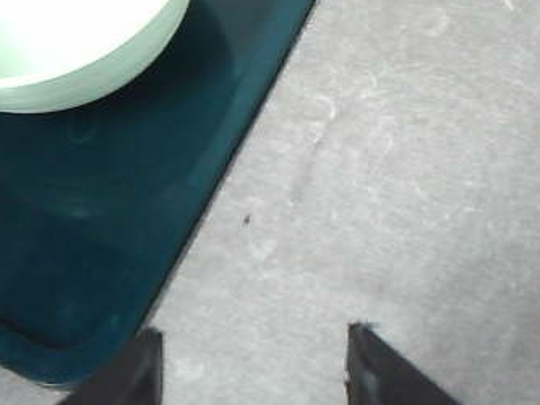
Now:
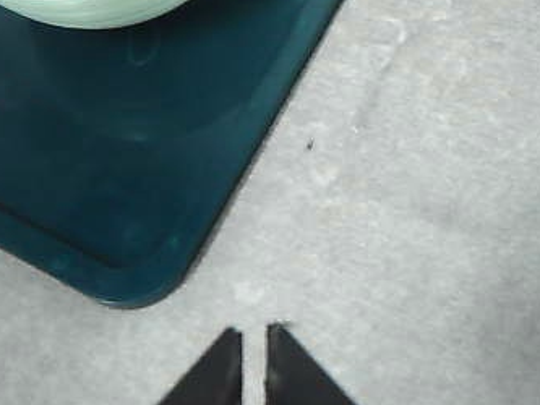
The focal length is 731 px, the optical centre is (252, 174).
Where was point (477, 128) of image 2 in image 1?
[405, 200]
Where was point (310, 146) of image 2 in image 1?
[247, 220]
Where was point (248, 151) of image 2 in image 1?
[187, 227]
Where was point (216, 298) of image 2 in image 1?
hidden
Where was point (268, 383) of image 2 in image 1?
on the gripper
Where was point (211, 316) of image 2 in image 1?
hidden
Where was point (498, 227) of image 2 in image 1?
[427, 296]
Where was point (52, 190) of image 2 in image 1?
out of view
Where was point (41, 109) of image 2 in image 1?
out of view
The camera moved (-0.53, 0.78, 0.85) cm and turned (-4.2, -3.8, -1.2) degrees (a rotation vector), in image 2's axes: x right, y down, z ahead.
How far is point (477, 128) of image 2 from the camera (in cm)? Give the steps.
Same point in image 1: (405, 200)
Lens distortion: small
Without the rotation = (405, 200) rotated by (4.2, 3.8, 1.2) degrees = (456, 150)
Shift in y = 150 - 128 = 22 px
Pixels from centre = 150 - 174 = -24 px
Depth = (focal length × move down - pixels from centre × move ahead) / shift = (731 × 0.78 - (-24) × 0.85) / 22 = (570.18 - (-20.4)) / 22 = 590.58 / 22 = 26.8 cm
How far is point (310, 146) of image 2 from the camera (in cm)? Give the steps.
Same point in image 1: (247, 220)
Lens distortion: small
Without the rotation = (247, 220) rotated by (4.2, 3.8, 1.2) degrees = (295, 167)
Shift in y = 167 - 146 = 21 px
Pixels from centre = 167 - 174 = -7 px
Depth = (focal length × move down - pixels from centre × move ahead) / shift = (731 × 0.78 - (-7) × 0.85) / 21 = (570.18 - (-5.95)) / 21 = 576.13 / 21 = 27.4 cm
